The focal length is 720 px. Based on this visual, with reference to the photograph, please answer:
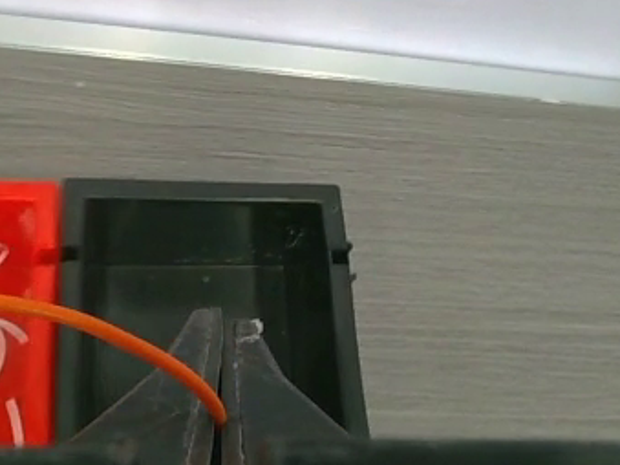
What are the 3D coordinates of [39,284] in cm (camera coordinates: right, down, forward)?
(-10.6, 2.0, 27.1)

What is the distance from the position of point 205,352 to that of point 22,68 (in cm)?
33.7

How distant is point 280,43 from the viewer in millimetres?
456

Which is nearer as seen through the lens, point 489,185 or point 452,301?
point 452,301

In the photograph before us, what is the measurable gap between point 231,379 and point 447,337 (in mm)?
302

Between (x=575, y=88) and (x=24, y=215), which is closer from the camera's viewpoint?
(x=24, y=215)

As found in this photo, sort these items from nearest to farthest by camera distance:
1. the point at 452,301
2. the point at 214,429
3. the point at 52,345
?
the point at 214,429, the point at 52,345, the point at 452,301

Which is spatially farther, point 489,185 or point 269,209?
point 489,185

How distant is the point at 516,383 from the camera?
15.31 inches

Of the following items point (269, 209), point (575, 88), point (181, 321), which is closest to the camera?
point (269, 209)

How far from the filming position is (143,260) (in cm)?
35.9

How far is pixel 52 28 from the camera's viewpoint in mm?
420

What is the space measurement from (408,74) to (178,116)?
153 mm

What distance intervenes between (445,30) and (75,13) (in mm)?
230

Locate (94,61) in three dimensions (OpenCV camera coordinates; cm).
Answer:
(-12.6, -10.0, 40.8)

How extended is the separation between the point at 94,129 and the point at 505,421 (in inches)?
10.64

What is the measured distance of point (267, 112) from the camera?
421 millimetres

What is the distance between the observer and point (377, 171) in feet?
1.385

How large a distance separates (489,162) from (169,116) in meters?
0.192

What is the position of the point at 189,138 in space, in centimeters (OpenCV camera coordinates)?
(-6.9, -5.3, 40.2)

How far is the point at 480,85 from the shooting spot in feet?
1.556

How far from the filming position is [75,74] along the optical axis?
40.2 centimetres

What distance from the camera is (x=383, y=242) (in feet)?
1.325
